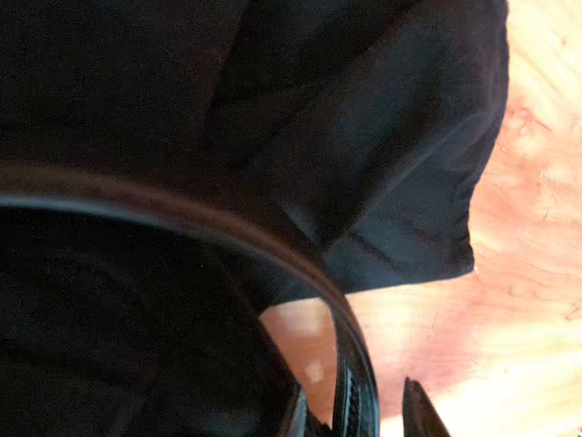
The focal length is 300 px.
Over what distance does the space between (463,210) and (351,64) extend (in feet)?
0.36

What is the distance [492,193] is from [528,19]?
99 millimetres

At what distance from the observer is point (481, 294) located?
7.93 inches

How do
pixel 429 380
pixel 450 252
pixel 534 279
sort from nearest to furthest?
pixel 450 252 < pixel 429 380 < pixel 534 279

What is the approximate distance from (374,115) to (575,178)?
0.22m

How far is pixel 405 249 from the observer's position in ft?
0.53

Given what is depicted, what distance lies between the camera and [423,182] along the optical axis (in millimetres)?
151

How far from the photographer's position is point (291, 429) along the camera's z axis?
7.8cm

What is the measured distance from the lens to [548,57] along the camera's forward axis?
0.17m

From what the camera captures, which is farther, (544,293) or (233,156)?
(544,293)

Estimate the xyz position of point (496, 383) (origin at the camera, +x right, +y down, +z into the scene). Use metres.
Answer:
(0.187, 0.141, 0.238)

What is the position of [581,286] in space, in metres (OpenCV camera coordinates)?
(0.301, 0.066, 0.259)

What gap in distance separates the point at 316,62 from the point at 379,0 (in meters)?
0.04

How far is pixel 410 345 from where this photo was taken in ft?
0.61

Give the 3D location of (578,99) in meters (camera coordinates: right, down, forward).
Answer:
(0.216, -0.084, 0.191)

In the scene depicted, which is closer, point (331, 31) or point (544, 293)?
point (331, 31)

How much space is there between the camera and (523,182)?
19.0cm

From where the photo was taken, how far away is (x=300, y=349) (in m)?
0.16

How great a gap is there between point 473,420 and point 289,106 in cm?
29.3

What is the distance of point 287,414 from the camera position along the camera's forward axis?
0.262 feet

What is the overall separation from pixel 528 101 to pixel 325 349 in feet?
0.65

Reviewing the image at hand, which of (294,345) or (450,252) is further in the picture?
(450,252)

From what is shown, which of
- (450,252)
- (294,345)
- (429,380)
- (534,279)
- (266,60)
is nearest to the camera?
(266,60)
